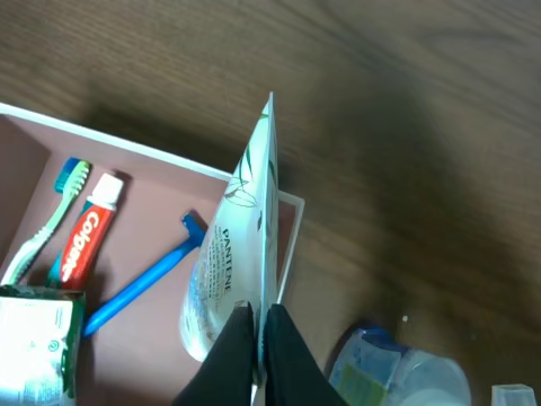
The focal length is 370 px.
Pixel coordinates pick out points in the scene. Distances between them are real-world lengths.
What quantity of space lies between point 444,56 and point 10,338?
0.422 metres

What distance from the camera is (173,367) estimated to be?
0.265 m

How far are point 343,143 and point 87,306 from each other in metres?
0.243

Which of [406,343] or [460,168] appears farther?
[460,168]

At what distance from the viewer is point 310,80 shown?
0.329 meters

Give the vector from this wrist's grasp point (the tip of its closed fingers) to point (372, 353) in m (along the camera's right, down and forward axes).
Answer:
(0.067, 0.060, 0.136)

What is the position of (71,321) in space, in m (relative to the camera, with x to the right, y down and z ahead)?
(-0.127, 0.076, 0.228)

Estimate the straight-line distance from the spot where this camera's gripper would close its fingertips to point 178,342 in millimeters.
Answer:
198

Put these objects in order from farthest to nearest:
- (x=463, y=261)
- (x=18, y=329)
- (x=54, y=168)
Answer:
(x=463, y=261) → (x=54, y=168) → (x=18, y=329)

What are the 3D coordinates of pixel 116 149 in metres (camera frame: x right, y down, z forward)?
(-0.093, -0.032, 0.217)

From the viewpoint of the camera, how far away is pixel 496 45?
1.209 feet

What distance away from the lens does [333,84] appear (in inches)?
13.06

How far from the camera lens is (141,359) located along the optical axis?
26.3 cm

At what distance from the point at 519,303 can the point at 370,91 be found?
0.226 m

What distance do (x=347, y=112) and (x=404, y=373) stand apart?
0.218 meters

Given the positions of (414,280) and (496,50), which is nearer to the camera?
(414,280)

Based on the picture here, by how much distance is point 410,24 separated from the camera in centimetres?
35.7

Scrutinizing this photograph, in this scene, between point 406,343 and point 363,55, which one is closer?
point 406,343

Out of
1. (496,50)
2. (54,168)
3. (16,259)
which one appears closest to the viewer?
(16,259)

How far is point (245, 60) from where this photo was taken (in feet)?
1.058

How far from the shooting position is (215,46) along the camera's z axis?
32.1cm

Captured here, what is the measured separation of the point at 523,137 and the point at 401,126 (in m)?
0.123

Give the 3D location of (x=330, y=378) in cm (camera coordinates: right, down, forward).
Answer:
(4.6, 13.3, 27.8)

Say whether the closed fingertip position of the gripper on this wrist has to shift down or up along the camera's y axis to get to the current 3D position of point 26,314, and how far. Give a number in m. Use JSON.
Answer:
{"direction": "down", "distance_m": 0.034}

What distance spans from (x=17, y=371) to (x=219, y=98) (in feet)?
0.797

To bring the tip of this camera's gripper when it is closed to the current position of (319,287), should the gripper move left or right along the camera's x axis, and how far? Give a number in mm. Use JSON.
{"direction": "right", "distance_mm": 43}

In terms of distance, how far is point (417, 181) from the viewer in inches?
12.87
